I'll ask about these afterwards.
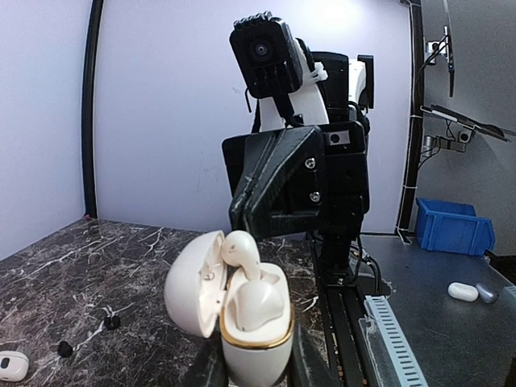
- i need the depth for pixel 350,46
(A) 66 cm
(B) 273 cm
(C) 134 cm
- (A)
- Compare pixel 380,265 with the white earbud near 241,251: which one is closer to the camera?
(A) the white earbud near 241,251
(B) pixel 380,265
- (A)
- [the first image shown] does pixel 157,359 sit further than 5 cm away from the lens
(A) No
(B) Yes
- (B)
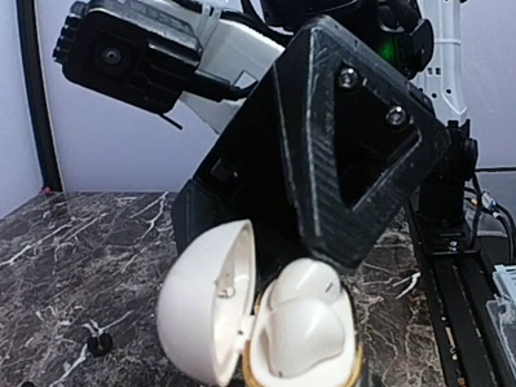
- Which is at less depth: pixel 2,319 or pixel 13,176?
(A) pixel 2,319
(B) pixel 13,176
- (A)
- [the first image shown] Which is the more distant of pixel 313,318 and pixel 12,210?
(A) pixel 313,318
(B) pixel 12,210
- (B)
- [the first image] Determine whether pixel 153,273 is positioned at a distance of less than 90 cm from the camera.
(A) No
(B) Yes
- (B)
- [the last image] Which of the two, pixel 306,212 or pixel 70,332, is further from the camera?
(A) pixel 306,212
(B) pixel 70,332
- (B)
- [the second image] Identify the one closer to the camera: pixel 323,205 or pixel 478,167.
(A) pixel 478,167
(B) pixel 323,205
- (B)
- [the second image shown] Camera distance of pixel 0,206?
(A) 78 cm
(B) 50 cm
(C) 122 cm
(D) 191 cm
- (A)
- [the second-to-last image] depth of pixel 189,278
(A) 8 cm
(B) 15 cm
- (A)
